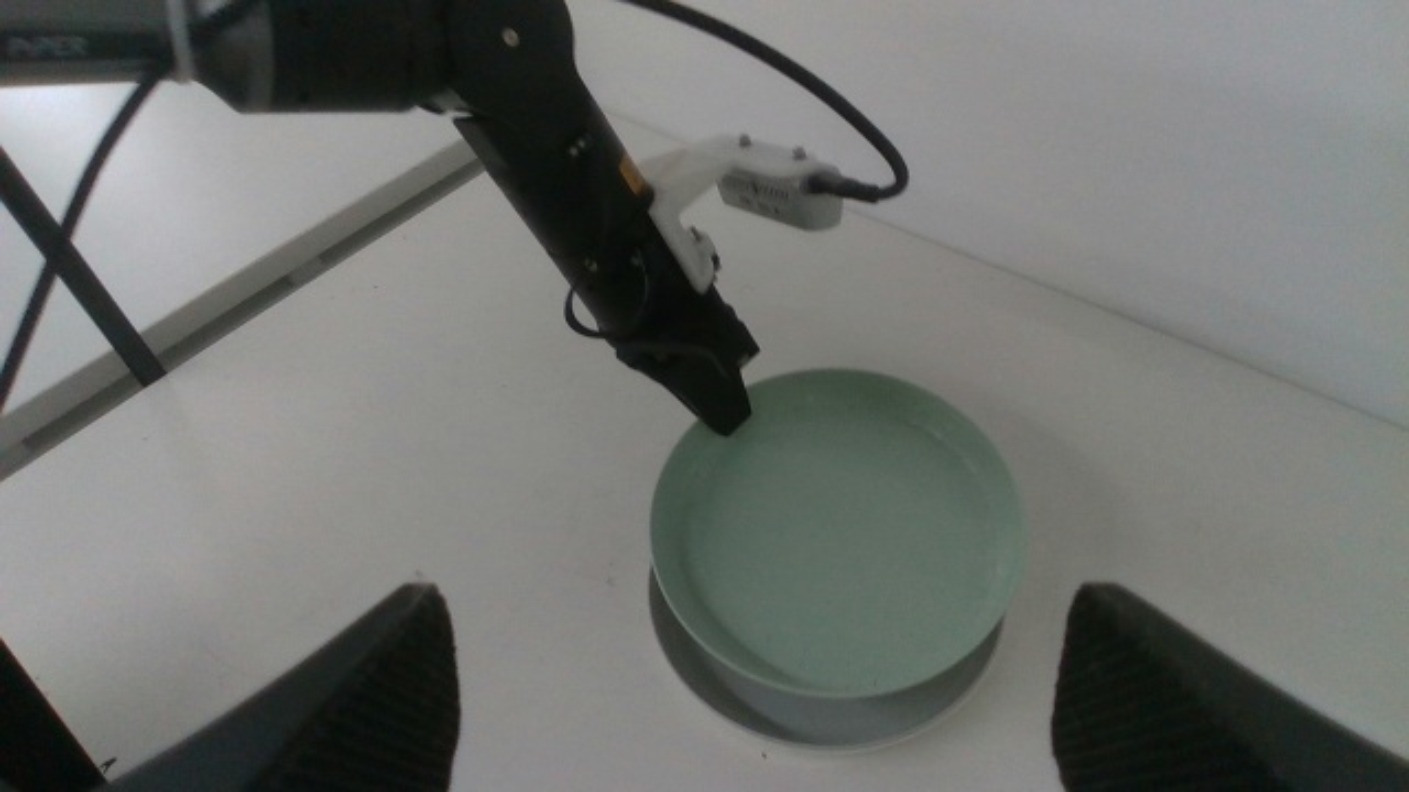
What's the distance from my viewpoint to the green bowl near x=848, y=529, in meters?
0.510 m
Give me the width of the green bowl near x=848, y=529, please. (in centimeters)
18.1 cm
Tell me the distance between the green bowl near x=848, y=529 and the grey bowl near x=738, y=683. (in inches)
3.8 in
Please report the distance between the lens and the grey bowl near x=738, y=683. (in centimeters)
49.9 cm
